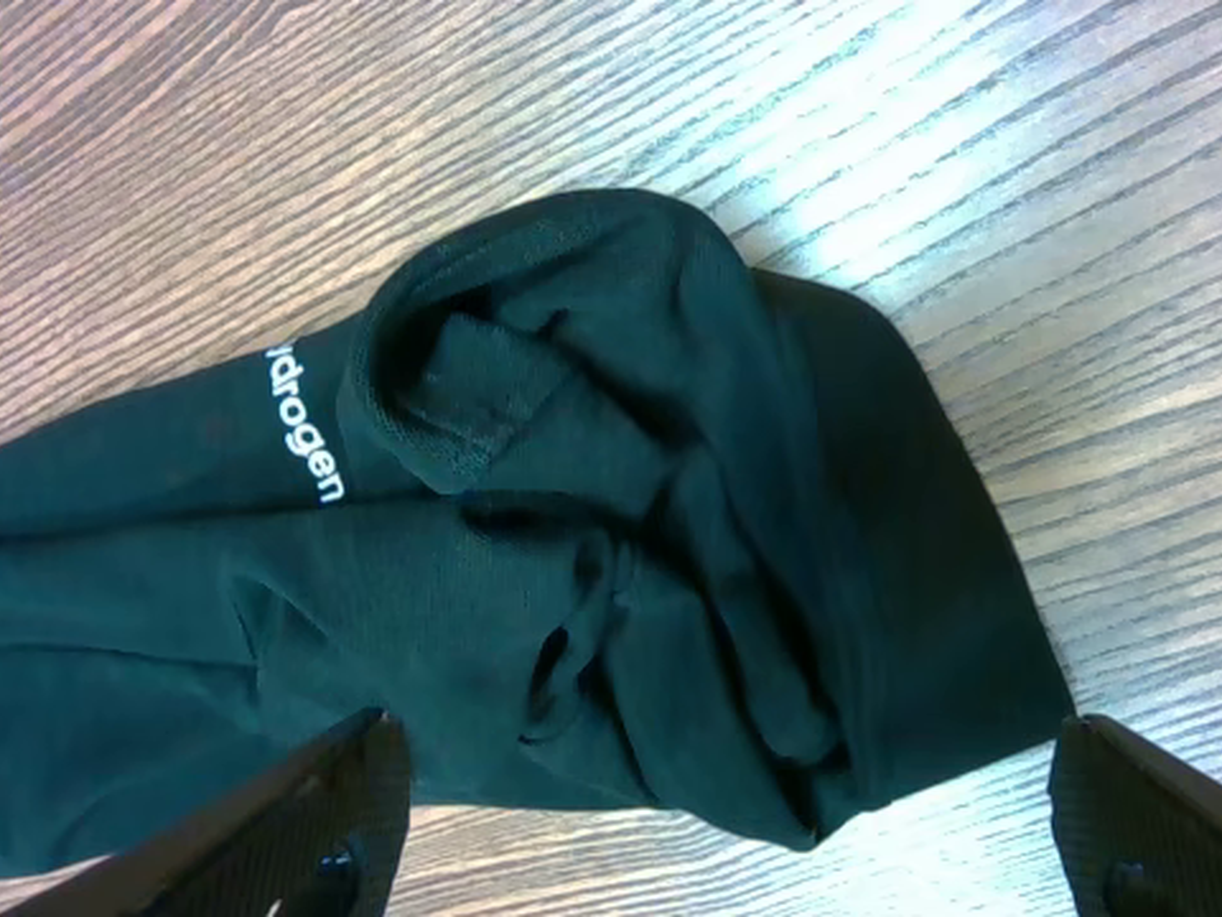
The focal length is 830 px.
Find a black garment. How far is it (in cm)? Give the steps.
Pixel: (574, 513)
Edges: (473, 227), (495, 803)
Apparent span = sqrt((495 - 473)^2 + (803 - 227)^2) = 576 px
True span ≈ 17.8 cm
Distance from the camera = focal length * true span / apparent span = 830 * 17.8 / 576 = 25.6 cm
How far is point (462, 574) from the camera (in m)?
0.236
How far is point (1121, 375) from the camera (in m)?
0.220
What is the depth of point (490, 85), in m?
0.237
